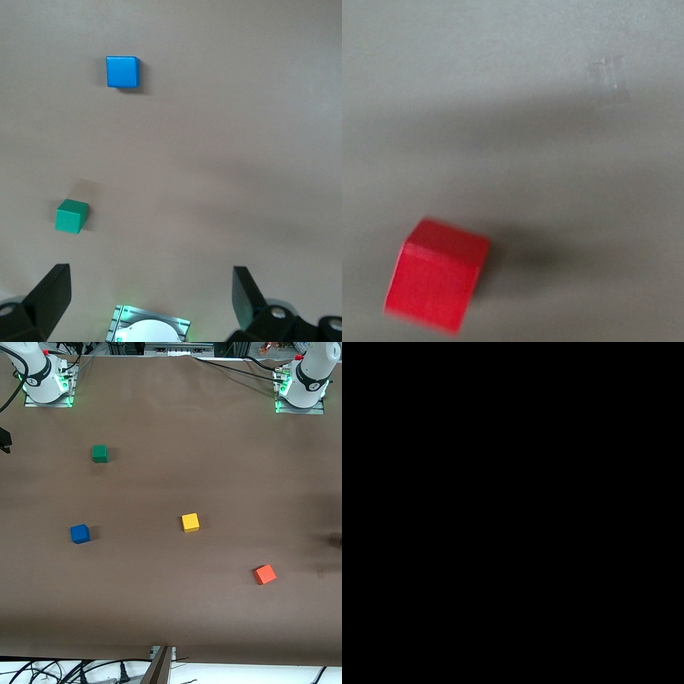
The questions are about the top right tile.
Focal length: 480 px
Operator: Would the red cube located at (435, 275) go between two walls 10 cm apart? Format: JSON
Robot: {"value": true}
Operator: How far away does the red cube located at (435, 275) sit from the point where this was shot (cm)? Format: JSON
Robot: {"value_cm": 28.9}
